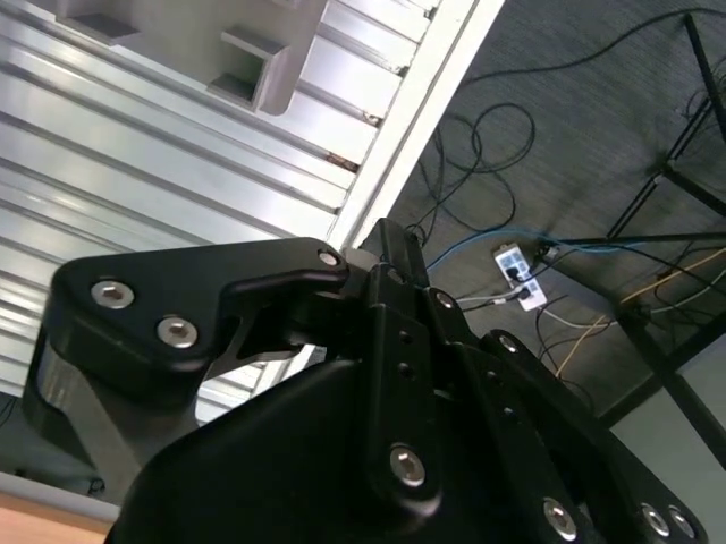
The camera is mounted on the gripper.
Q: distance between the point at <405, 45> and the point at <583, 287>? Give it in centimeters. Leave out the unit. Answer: 119.1
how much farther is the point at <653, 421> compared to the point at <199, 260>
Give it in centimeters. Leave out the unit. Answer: 138.1
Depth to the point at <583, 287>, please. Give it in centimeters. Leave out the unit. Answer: 130.1
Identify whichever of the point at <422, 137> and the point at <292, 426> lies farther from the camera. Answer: point at <422, 137>
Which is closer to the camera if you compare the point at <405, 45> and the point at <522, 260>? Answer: point at <405, 45>
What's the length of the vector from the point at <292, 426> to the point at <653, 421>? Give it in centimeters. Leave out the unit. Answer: 177.8
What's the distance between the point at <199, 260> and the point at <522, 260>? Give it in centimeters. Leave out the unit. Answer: 131.3
